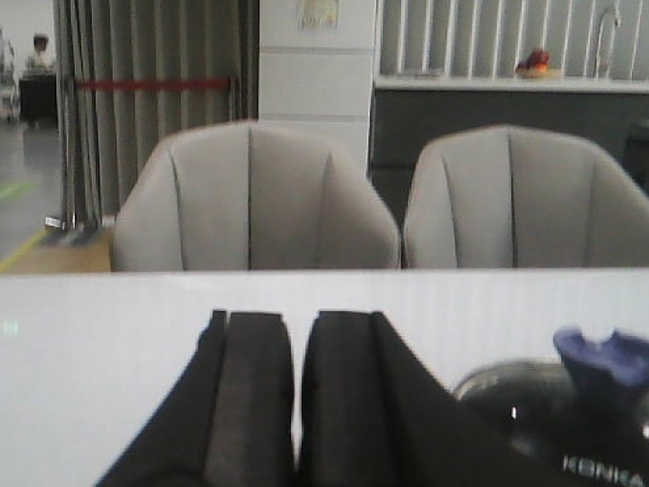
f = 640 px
Find the depth of the point at x=451, y=239. Approximately 118 centimetres.
Give me the depth of the point at x=178, y=263. About 110 centimetres.
Please give distance of the point at x=325, y=215 from the point at x=637, y=236. That's roughly 54 centimetres.
